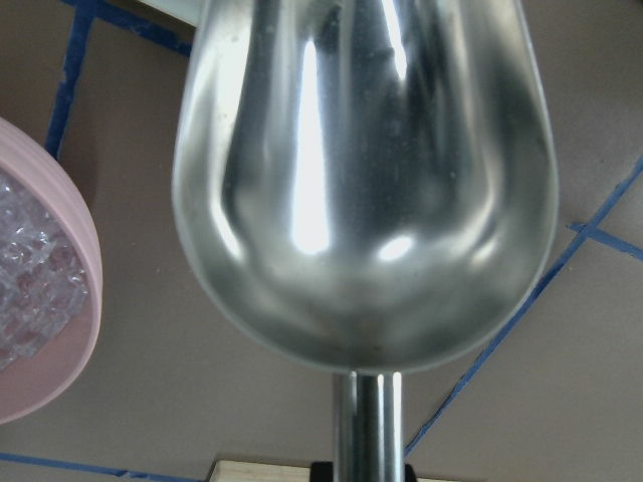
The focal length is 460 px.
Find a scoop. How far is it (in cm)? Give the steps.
Location: (365, 181)
Opposite edges: (182, 241), (550, 241)
Size in the image = 550 - 182 = 368 px
True size: about 12.3 cm
Depth = focal length * true size / size in the image = 460 * 12.3 / 368 = 15.4 cm
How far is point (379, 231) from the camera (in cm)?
14.4
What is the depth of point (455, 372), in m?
0.450
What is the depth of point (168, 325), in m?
0.369
